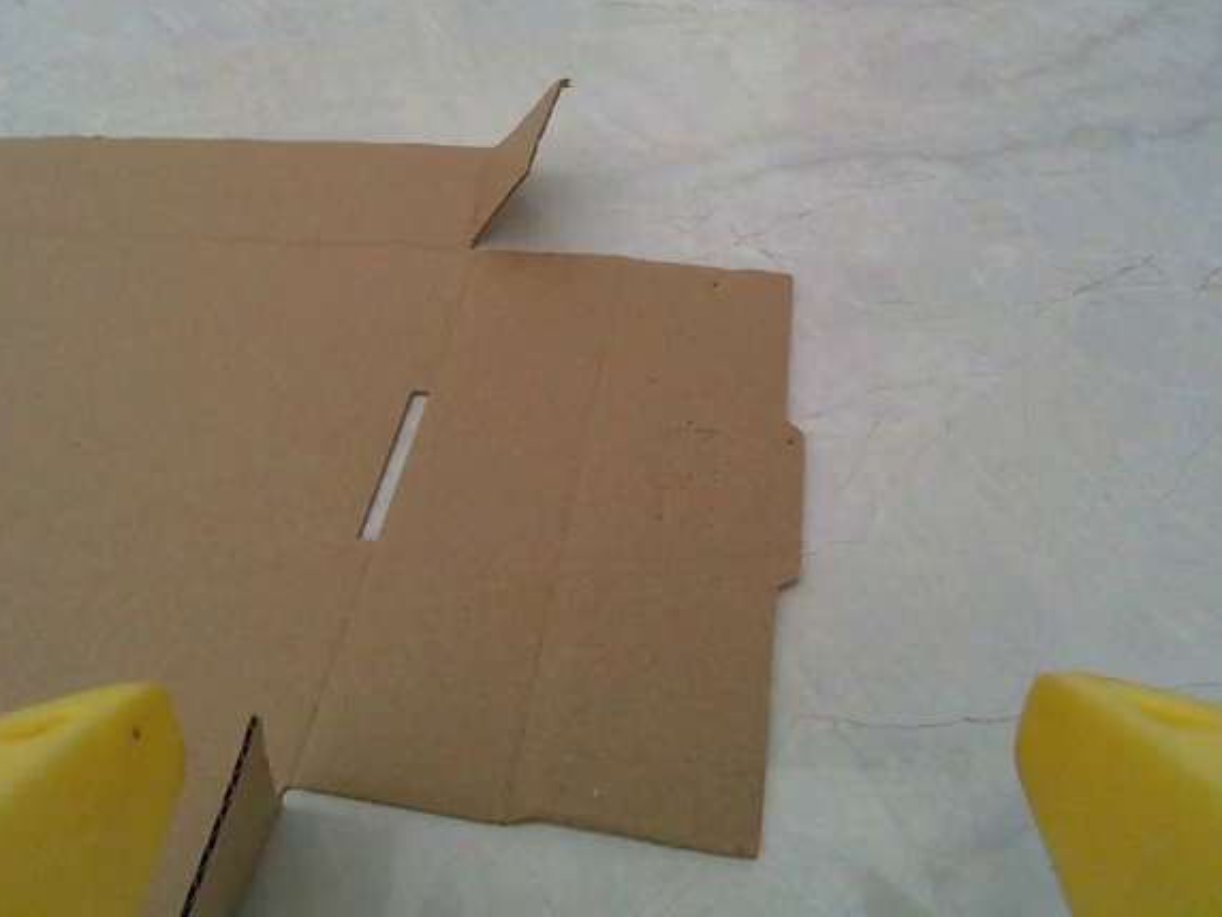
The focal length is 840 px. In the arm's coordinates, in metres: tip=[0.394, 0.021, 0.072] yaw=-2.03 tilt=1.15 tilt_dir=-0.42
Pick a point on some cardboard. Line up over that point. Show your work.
Cardboard: pixel (178, 338)
Spot straight below the gripper: (626, 844)
Gap right in the image ≈ -0.116 m
Gap up in the image ≈ 0.123 m
Image right, in the arm's axes = (cos(yaw), sin(yaw)) = (cos(-2.03), sin(-2.03)) = (-0.443, -0.896)
Image up, in the arm's axes = (-sin(yaw), cos(yaw)) = (0.896, -0.443)
Move = gap right * image right + gap up * image up = -0.116 * (-0.443, -0.896) + 0.123 * (0.896, -0.443) = (0.162, 0.049) m
New position = tip + move = (0.394, 0.021) + (0.162, 0.049) = (0.556, 0.070) m
Length of the move = sqrt(0.162^2 + 0.049^2) = 0.169 m
Lined up before moving (within 0.02 m)? 0.169 >= 0.02, so no
